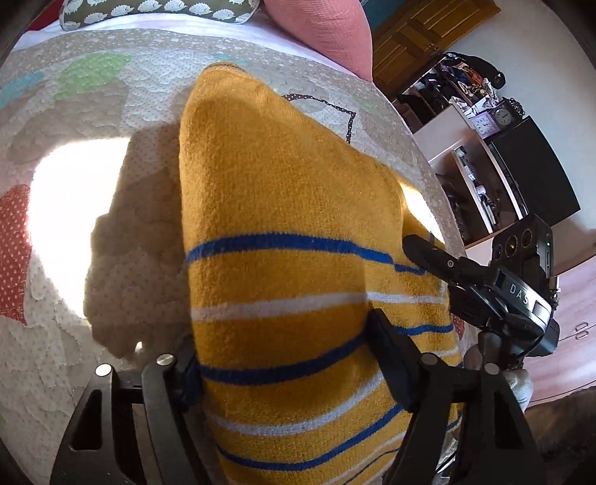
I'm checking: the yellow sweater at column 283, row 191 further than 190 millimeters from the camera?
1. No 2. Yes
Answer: 1.
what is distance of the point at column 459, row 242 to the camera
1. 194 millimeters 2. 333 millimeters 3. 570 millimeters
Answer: 2.
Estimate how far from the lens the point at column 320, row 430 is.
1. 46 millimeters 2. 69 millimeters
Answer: 2.
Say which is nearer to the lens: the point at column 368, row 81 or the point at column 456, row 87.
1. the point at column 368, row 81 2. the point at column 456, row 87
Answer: 1.
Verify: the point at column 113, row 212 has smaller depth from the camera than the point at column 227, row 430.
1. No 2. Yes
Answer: 1.
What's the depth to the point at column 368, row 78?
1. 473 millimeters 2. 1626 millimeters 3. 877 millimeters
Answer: 1.
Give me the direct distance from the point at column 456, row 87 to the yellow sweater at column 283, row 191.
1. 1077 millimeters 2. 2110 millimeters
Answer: 2.
